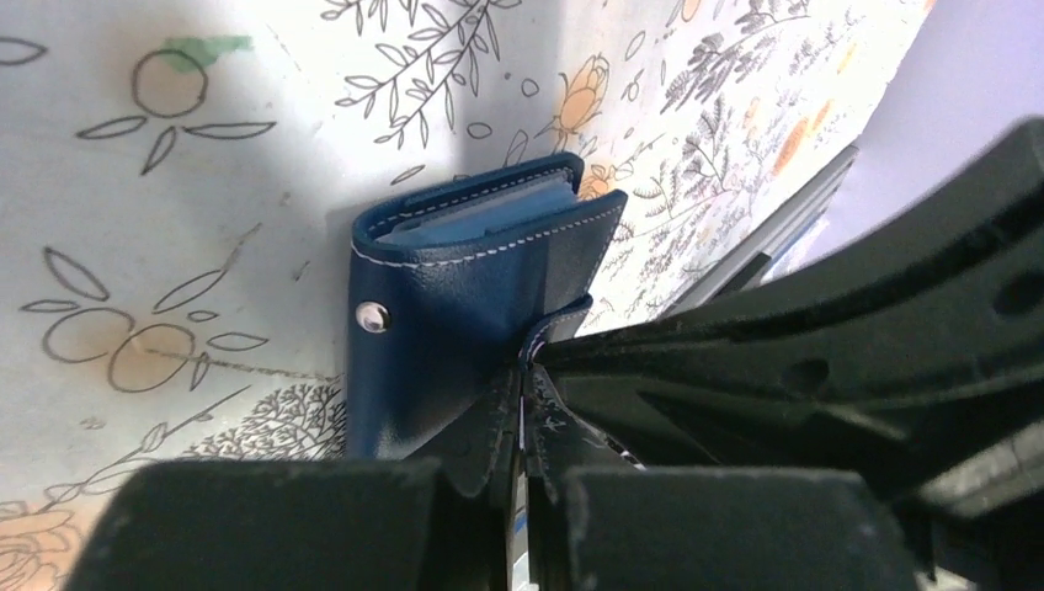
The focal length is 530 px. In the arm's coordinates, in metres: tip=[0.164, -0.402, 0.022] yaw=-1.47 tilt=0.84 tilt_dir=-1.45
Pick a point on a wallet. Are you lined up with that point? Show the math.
Wallet: at (480, 249)
Spot straight below the gripper: (479, 338)
Offset right in the image ≈ -0.009 m
Offset up in the image ≈ 0.051 m
Image right, in the arm's axes = (cos(yaw), sin(yaw)) = (cos(-1.47), sin(-1.47)) = (0.101, -0.995)
Image up, in the arm's axes = (-sin(yaw), cos(yaw)) = (0.995, 0.101)
Move = offset right × image right + offset up × image up = -0.009 × (0.101, -0.995) + 0.051 × (0.995, 0.101) = (0.050, 0.014) m
Target = tip + move = (0.164, -0.402) + (0.050, 0.014) = (0.214, -0.388) m
Distance to move = √(0.050² + 0.014²) = 0.052 m
Lined up (within 0.02 m)? 0.052 ≥ 0.02, so no
